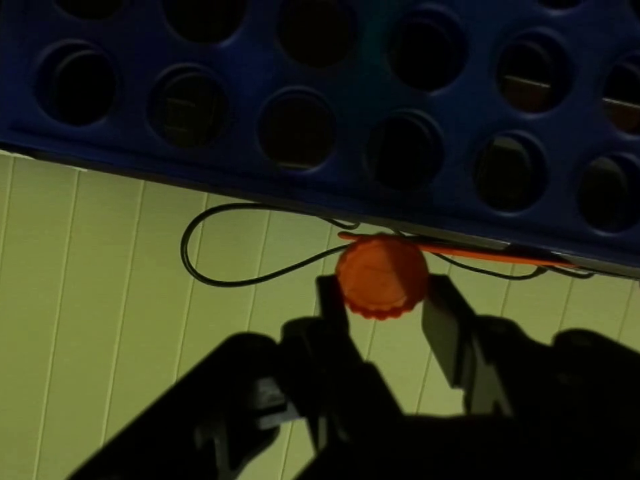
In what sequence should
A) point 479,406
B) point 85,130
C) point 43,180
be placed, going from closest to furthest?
point 479,406, point 85,130, point 43,180

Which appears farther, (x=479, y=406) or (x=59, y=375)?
(x=59, y=375)

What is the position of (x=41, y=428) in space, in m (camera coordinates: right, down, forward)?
(-0.389, 0.264, 0.665)

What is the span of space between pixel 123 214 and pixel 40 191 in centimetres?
11.1

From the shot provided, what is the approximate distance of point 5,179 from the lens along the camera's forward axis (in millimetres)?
615

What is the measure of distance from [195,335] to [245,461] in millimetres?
573

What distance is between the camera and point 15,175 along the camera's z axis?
61.5cm

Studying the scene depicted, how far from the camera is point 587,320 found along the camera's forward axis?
0.666 m

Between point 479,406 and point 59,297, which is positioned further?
point 59,297

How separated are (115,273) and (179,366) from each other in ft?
0.502

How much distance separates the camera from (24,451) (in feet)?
2.195

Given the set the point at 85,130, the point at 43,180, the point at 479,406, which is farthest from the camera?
the point at 43,180

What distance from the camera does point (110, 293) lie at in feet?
2.106

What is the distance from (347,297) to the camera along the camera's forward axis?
15.6 cm

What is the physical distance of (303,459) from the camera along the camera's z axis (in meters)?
0.690

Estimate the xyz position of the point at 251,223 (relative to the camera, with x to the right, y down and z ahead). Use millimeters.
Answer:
(-89, -22, 634)

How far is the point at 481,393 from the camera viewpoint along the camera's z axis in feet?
0.403

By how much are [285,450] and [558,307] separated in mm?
419

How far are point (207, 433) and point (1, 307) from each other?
0.683 meters

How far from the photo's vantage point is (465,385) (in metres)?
0.134

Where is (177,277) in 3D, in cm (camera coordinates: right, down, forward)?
(-19.1, 4.9, 64.3)

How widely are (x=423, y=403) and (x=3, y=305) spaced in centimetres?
58.3

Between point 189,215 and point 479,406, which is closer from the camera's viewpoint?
point 479,406
